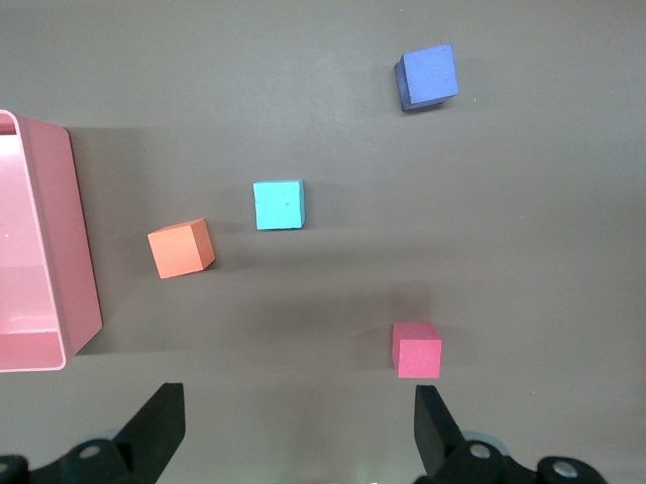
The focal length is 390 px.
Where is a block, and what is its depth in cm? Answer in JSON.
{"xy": [183, 247], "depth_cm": 51.0}
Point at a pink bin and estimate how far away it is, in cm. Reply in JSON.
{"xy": [57, 313], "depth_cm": 48.5}
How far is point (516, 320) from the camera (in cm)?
59.5
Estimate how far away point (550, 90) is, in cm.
52.6
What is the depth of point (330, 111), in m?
0.533
